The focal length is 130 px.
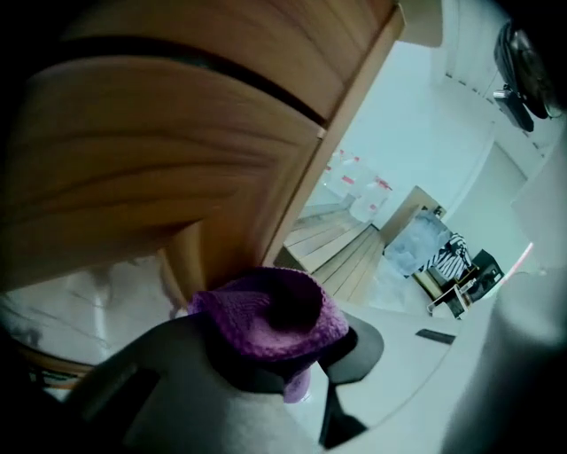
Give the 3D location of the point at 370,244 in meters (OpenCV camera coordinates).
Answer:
(0.963, 0.191, 1.423)

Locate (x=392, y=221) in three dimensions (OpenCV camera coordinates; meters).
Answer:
(1.649, -0.106, 1.831)

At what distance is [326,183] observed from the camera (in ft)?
5.731

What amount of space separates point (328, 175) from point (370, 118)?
1.423 meters

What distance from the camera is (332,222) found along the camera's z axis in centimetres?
116.6

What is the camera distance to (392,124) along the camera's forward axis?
150.0 centimetres

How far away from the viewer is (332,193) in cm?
160.8

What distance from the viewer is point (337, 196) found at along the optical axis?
5.228ft

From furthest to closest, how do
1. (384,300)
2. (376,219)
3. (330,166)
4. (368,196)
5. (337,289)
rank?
(376,219) > (330,166) > (368,196) > (384,300) > (337,289)

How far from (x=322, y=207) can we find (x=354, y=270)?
58.2 centimetres

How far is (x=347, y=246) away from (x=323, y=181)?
3.358 feet

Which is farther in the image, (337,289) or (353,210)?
(353,210)

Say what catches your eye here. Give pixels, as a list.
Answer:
- cloth (270, 310)

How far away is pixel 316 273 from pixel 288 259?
216 mm

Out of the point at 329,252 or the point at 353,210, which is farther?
the point at 353,210

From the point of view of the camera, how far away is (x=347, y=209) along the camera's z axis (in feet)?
5.403

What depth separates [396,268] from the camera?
146.8 cm

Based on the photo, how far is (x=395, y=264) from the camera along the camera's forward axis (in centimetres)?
148.6
